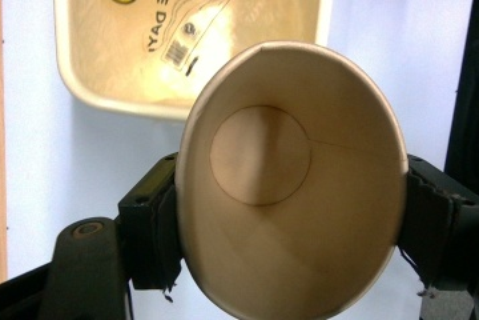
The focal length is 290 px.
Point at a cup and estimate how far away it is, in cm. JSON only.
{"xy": [293, 180], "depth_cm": 14.8}
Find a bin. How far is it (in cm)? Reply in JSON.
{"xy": [180, 56], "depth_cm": 28.0}
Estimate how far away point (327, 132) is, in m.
0.117
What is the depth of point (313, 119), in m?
0.121
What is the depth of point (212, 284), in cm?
8.0
